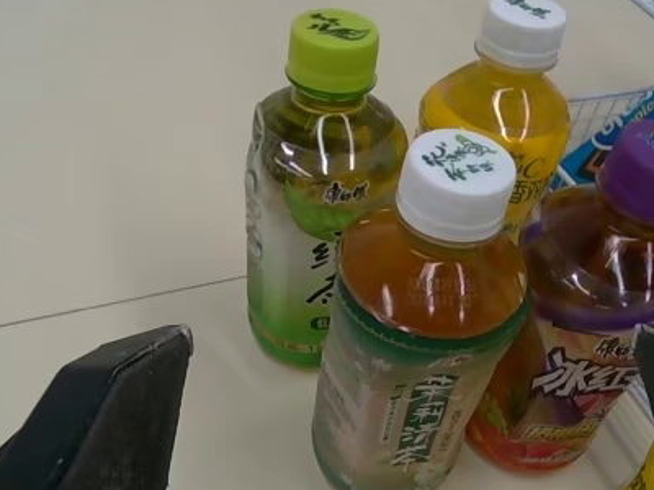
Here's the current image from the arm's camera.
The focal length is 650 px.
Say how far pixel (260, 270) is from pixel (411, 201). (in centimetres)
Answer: I'd say 11.2 centimetres.
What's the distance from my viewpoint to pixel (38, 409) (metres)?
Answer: 0.070 metres from the camera.
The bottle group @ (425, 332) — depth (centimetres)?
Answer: Roughly 17.6 centimetres.
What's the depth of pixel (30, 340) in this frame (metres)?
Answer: I'd estimate 0.298 metres.
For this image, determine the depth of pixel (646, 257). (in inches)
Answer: About 7.4 inches.
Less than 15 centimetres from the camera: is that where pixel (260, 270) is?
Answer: no
